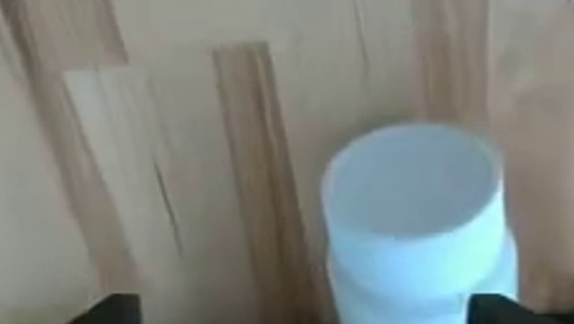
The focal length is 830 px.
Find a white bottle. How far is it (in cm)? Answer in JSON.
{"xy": [421, 241], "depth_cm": 15.2}
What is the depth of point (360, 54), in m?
0.171
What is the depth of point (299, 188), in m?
0.195
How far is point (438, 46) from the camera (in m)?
0.170
